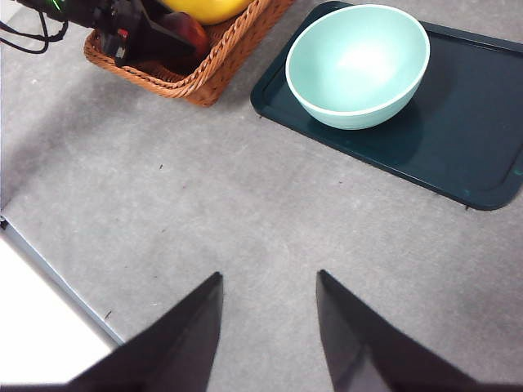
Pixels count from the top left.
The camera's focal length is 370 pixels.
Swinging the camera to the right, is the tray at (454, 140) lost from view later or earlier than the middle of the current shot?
Later

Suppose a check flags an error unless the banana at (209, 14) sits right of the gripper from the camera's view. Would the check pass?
No

